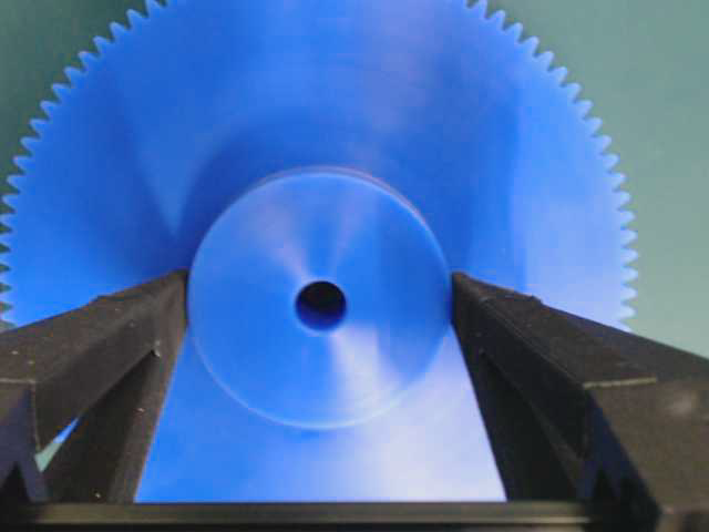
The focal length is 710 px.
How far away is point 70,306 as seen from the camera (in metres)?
0.16

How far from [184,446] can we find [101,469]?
50mm

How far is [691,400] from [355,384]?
8.2 centimetres

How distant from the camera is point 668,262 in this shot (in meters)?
0.19

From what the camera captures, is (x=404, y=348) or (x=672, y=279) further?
(x=672, y=279)

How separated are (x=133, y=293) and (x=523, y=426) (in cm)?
8.1

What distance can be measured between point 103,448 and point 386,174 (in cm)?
8.2

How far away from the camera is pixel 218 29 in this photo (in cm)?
15.0

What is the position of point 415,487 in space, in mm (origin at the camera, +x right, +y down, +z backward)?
(19, 58, -180)

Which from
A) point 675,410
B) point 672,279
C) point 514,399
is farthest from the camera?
point 672,279

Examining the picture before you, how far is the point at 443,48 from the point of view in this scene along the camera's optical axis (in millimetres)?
152

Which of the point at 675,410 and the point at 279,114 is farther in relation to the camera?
the point at 279,114

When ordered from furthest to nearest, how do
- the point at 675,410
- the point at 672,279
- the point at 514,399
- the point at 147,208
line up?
the point at 672,279 > the point at 147,208 > the point at 514,399 > the point at 675,410

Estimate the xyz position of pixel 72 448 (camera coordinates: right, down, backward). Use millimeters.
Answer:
(-50, 34, -130)

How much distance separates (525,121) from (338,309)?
0.06 meters

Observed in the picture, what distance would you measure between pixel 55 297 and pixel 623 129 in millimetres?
146

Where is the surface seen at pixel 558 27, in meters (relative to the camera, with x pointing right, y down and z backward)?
(0.054, -0.058, -0.175)

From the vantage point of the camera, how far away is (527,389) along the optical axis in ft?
0.38

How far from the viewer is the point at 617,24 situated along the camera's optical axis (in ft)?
0.57

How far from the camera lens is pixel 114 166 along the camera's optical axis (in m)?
0.16

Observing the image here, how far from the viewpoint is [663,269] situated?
0.19 metres

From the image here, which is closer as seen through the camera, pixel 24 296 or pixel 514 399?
pixel 514 399

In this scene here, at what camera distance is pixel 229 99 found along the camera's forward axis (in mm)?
154
